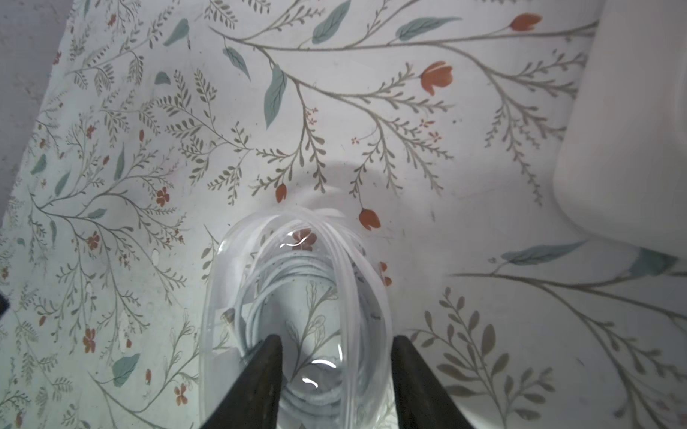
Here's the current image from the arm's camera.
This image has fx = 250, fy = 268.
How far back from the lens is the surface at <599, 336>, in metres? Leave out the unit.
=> 0.096
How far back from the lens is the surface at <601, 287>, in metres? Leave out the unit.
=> 0.097
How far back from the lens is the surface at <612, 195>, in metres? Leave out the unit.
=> 0.097
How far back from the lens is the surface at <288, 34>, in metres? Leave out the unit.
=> 0.166
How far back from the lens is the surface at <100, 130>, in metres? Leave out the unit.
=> 0.233
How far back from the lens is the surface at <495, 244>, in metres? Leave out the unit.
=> 0.110
